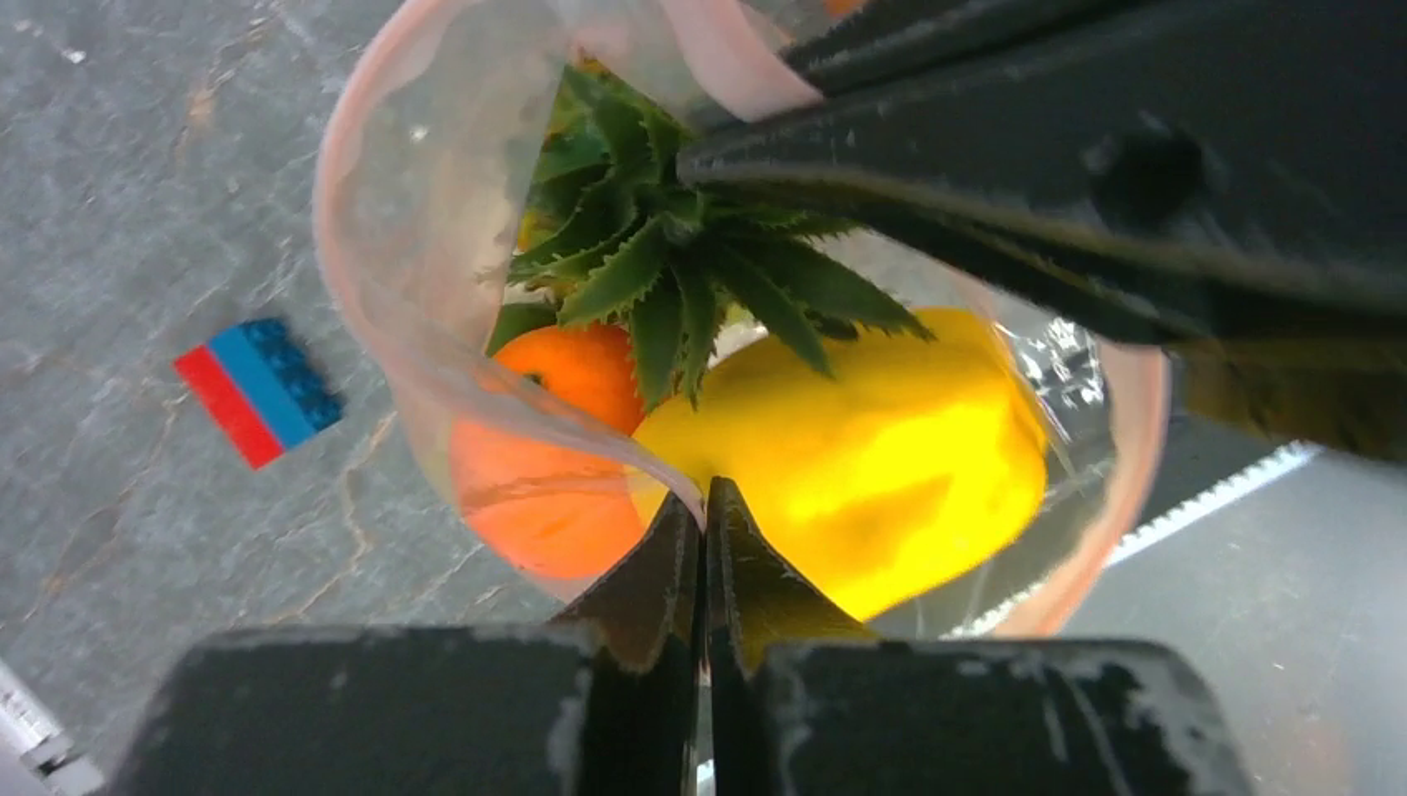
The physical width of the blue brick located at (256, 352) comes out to 0.03 meters.
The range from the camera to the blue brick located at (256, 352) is 0.34 meters.
